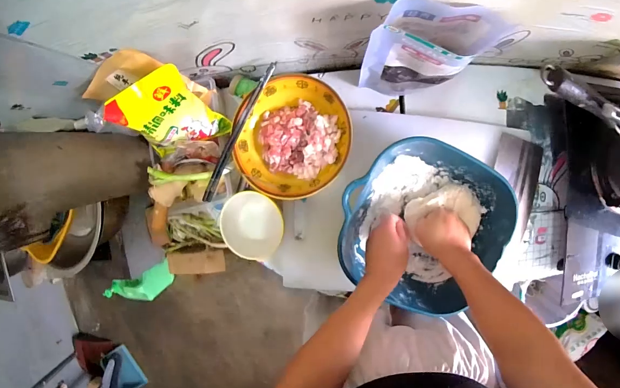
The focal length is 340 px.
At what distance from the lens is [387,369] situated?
36.9 centimetres

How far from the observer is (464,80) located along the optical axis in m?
0.532

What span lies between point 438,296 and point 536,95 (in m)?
0.427

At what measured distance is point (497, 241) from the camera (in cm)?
47.4

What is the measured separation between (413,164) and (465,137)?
0.347ft

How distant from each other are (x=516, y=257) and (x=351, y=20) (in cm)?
52.4

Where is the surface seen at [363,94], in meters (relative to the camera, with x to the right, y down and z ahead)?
(0.087, -0.171, 0.552)

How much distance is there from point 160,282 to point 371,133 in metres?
1.050

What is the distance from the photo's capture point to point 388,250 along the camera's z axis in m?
0.444

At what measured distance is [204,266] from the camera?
1.087m

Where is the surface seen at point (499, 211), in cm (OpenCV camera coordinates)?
(30.4, 2.7, 47.9)

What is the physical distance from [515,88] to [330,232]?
43.8 centimetres

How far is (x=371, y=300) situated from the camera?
40.1cm

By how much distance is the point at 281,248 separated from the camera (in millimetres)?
595

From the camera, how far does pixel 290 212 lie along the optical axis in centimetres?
58.6

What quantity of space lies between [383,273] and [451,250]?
0.356 feet

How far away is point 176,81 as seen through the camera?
0.382 m

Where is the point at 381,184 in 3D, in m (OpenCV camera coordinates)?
(0.119, -0.016, 0.548)
